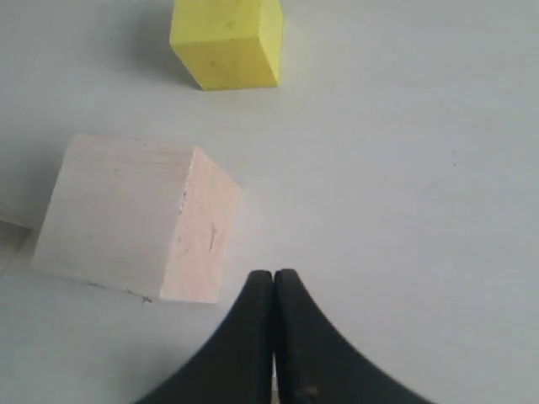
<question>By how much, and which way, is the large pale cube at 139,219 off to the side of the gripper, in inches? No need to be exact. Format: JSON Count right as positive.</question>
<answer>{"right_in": -3}</answer>
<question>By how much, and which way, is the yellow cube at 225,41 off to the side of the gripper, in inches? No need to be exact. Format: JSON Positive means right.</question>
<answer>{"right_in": -1}</answer>
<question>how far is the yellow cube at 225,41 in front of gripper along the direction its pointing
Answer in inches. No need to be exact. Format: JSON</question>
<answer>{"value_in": 7}</answer>
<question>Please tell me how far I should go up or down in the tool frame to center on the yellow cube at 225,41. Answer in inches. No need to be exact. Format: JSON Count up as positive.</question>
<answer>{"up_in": 3}</answer>
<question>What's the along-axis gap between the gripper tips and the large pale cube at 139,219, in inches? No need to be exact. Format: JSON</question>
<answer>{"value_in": 4}</answer>
